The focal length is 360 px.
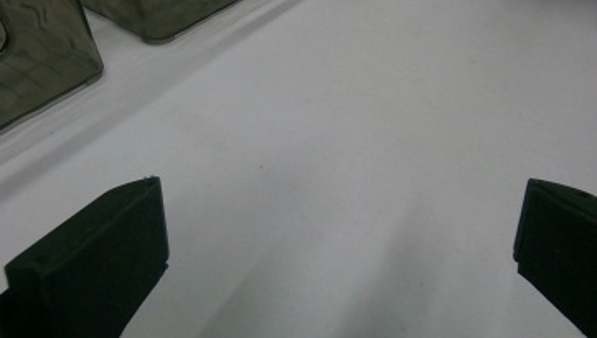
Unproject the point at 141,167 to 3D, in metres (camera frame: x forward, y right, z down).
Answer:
(0.152, -0.066, -0.001)

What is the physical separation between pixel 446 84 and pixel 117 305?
0.667 ft

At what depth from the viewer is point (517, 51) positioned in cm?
24.6

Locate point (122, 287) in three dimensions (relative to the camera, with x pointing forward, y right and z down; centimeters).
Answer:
(7.2, -3.5, 2.4)

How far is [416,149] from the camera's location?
17.5 cm

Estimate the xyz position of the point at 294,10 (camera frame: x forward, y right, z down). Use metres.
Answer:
(0.246, -0.003, -0.110)

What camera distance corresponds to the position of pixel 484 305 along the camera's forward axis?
0.420 ft

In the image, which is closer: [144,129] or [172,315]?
[172,315]

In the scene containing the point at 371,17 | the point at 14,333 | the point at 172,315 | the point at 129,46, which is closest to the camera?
the point at 14,333

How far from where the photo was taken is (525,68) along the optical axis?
233 millimetres

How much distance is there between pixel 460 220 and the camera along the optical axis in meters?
0.151

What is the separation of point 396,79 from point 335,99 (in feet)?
0.146

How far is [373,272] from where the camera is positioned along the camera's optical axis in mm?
132

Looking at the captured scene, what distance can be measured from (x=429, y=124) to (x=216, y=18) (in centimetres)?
14.7

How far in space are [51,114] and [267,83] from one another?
0.103 m

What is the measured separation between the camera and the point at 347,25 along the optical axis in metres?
0.242

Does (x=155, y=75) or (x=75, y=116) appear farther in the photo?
(x=155, y=75)

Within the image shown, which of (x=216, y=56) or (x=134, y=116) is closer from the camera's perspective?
(x=134, y=116)

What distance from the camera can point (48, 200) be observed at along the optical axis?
0.138 metres

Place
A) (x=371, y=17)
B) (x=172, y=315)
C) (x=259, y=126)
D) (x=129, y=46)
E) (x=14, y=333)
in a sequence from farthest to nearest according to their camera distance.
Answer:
1. (x=371, y=17)
2. (x=129, y=46)
3. (x=259, y=126)
4. (x=172, y=315)
5. (x=14, y=333)

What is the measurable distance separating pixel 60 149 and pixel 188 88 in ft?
0.211

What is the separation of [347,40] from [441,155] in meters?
0.103

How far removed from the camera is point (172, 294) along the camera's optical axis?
12.0 cm
